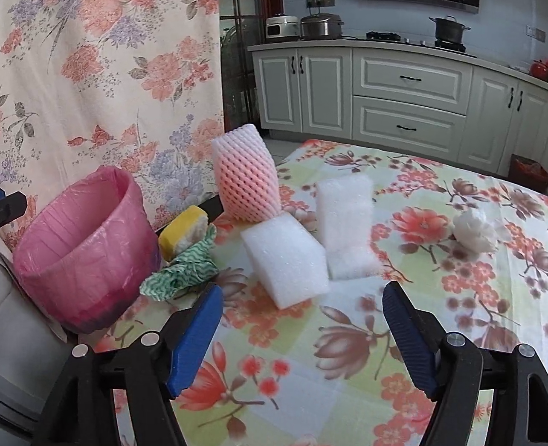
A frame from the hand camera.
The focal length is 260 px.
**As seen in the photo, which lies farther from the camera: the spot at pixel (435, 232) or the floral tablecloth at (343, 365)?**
Ranking the spot at pixel (435, 232) and the floral tablecloth at (343, 365) by depth, the farther comes out as the spot at pixel (435, 232).

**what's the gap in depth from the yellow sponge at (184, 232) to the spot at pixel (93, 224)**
Subtracting the depth of the yellow sponge at (184, 232) from that of the spot at pixel (93, 224) gives 143 mm.

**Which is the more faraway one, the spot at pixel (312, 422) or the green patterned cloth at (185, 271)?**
Given the spot at pixel (312, 422) and the green patterned cloth at (185, 271), the farther one from the lens is the green patterned cloth at (185, 271).

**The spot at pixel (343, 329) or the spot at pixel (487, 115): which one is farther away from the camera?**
Comparing the spot at pixel (343, 329) with the spot at pixel (487, 115), the object at greater depth is the spot at pixel (487, 115).

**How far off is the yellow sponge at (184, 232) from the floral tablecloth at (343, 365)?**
The floral tablecloth at (343, 365) and the yellow sponge at (184, 232) are 204 mm apart.

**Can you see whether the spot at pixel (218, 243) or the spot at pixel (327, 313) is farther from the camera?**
Comparing the spot at pixel (218, 243) with the spot at pixel (327, 313), the object at greater depth is the spot at pixel (218, 243).

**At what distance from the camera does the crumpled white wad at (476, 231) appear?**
The z-distance from the camera to the crumpled white wad at (476, 231) is 221 mm.

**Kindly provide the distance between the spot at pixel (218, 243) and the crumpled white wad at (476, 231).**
A straight line from the spot at pixel (218, 243) to the crumpled white wad at (476, 231) would be 300 mm long.

